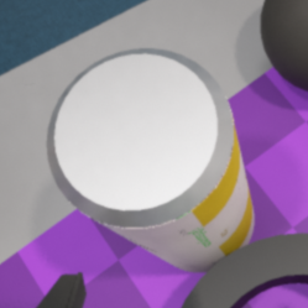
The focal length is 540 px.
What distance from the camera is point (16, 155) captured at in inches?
12.18

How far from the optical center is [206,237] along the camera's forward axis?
0.18m

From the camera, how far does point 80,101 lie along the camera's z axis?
15.6 centimetres

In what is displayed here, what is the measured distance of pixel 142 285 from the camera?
271 millimetres

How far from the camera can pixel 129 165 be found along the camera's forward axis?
0.15m

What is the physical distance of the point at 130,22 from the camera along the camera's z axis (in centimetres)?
32.0
